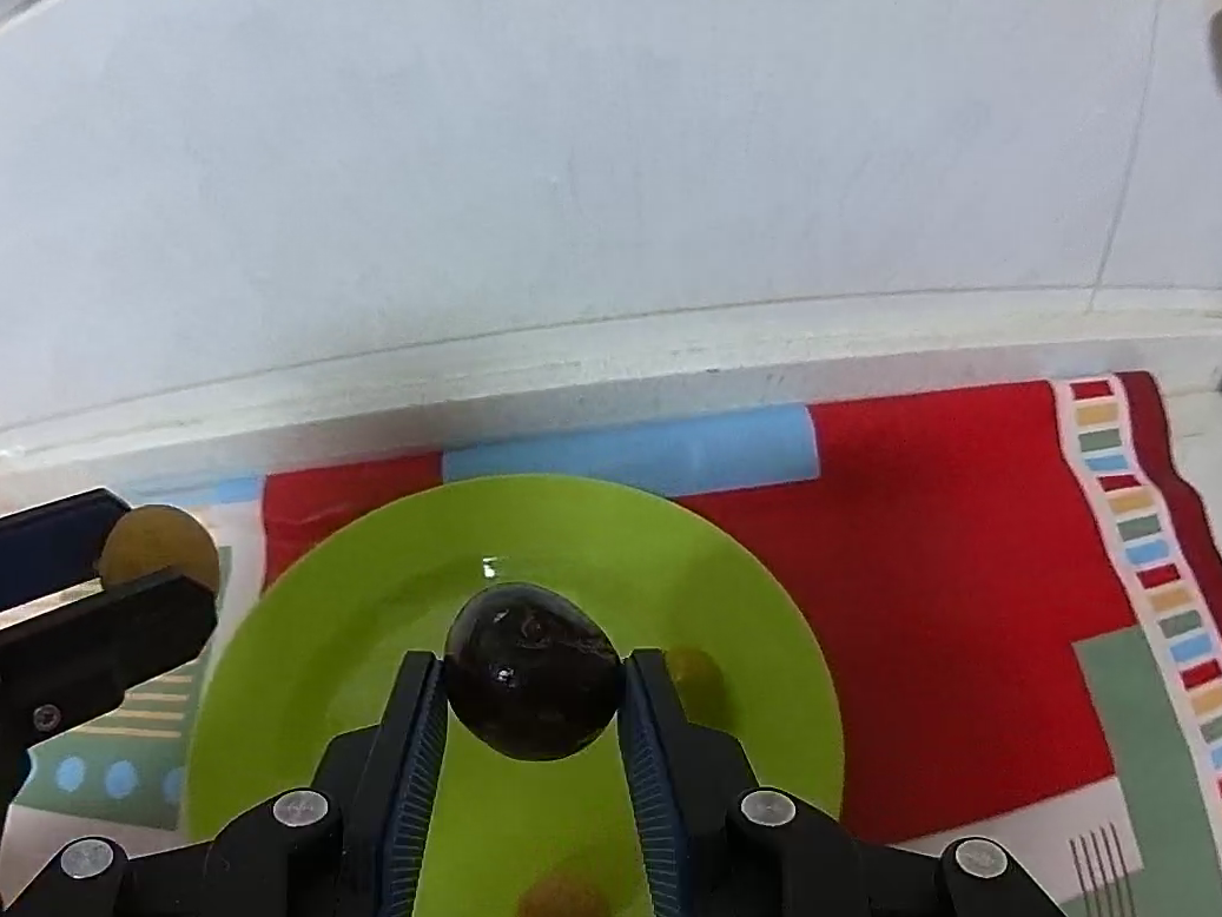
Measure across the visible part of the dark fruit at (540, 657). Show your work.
True span: about 2.6 cm
Endpoints: (482, 742), (576, 606)
Apparent span = sqrt((576 - 482)^2 + (742 - 606)^2) = 165 px
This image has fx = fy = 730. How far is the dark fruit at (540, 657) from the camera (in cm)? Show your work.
Depth = focal length * true span / apparent span = 730 * 2.6 / 165 = 11.5 cm
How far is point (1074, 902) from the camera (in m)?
0.155
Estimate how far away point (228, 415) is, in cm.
31.1
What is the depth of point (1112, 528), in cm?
23.8
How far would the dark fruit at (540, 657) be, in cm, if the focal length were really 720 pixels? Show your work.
Depth = focal length * true span / apparent span = 720 * 2.6 / 165 = 11.3 cm
